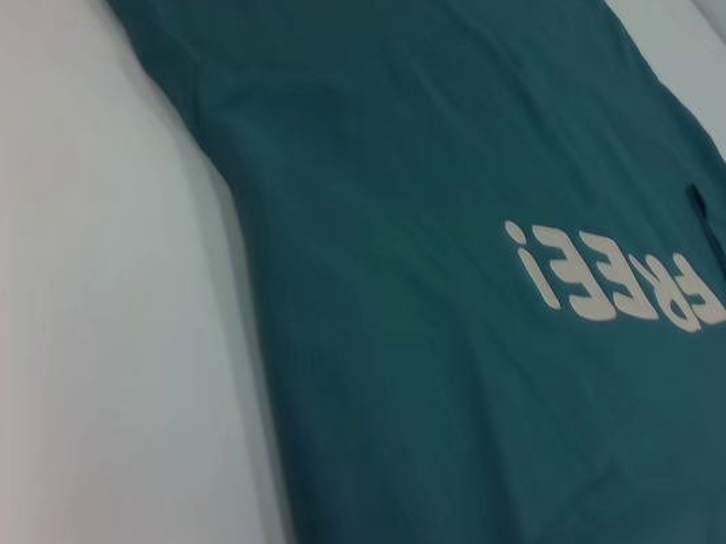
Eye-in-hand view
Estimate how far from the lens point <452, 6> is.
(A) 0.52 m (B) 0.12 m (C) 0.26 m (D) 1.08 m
A
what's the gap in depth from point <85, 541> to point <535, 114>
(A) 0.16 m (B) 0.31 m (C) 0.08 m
B
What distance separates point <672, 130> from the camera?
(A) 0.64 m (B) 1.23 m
A
